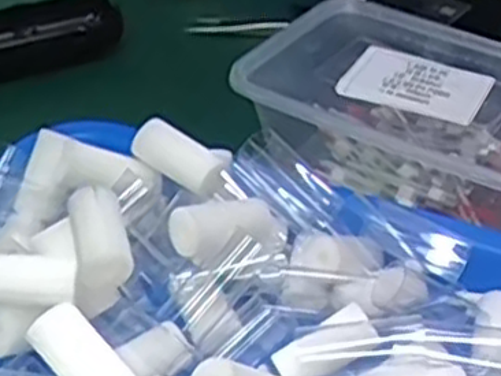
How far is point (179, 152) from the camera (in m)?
0.381
